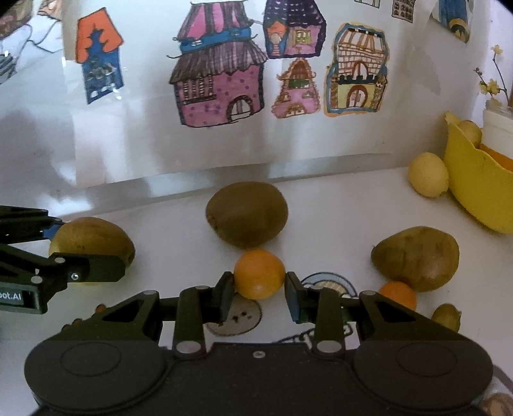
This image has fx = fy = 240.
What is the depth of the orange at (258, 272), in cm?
15.2
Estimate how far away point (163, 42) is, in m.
0.136
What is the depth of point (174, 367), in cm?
4.6
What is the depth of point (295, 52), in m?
0.168
